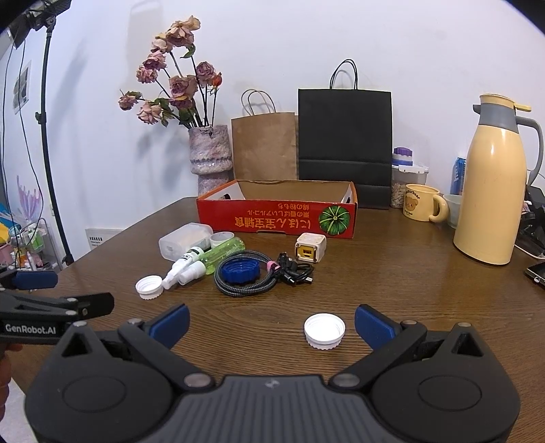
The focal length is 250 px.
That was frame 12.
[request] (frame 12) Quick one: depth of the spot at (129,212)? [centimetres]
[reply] About 101.7 cm.
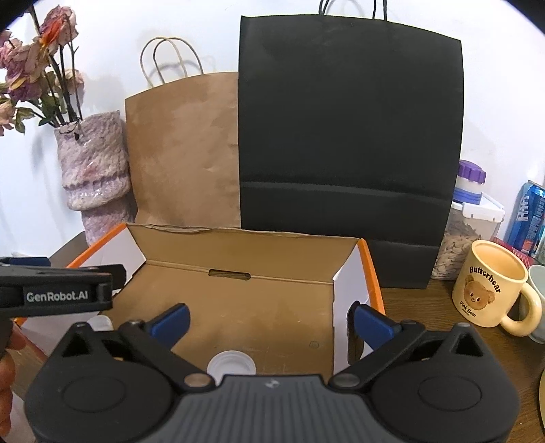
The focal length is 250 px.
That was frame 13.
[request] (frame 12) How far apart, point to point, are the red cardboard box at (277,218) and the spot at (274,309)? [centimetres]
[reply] About 23.3 cm.
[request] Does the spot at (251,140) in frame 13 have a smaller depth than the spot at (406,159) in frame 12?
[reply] Yes.
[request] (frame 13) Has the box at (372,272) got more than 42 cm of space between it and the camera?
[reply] No.
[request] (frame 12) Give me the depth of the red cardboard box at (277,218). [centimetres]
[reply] About 49.0 cm.
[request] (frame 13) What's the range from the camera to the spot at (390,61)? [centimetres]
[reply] About 18.7 cm.
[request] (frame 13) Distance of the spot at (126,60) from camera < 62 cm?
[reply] Yes.
